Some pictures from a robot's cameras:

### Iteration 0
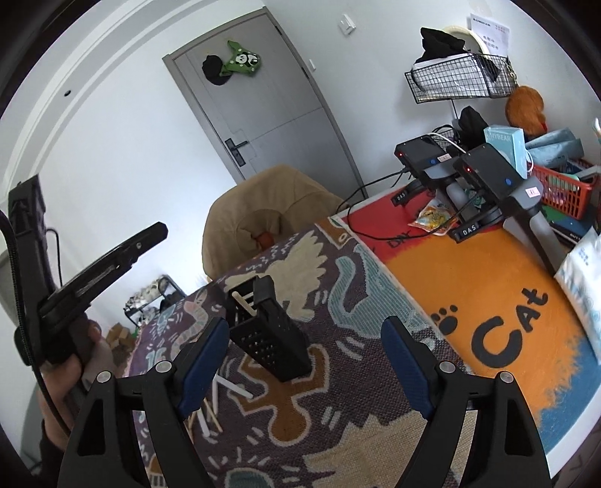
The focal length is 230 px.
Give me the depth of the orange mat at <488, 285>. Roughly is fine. approx. 24 cm
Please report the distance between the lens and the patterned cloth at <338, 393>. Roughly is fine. approx. 23 cm
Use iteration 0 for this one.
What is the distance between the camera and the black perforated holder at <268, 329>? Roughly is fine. approx. 22 cm
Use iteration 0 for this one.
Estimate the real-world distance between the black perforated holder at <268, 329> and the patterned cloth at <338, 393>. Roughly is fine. approx. 11 cm

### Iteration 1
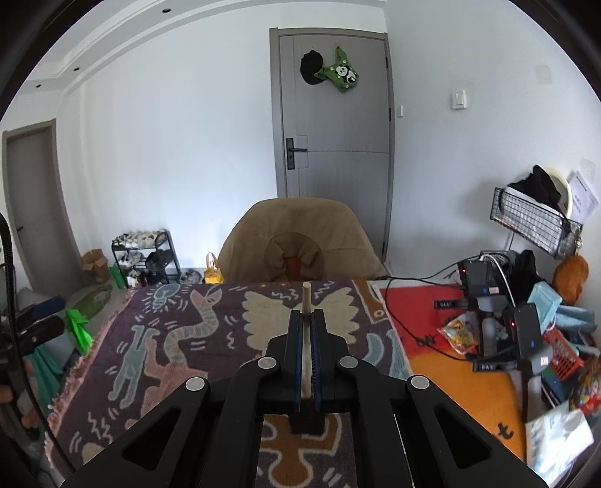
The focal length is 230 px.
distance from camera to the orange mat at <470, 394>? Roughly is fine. approx. 27 cm
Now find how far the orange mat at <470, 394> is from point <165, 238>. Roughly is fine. approx. 213 cm
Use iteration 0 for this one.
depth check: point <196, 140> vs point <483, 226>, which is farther point <196, 140>
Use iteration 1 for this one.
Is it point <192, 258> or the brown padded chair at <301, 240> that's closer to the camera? the brown padded chair at <301, 240>
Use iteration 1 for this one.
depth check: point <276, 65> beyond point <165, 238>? no
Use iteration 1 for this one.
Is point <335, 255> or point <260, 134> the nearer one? point <335, 255>
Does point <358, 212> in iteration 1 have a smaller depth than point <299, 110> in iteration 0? no
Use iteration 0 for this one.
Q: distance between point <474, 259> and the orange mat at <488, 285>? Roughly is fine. approx. 6 cm
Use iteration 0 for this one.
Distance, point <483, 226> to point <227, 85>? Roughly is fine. approx. 176 cm
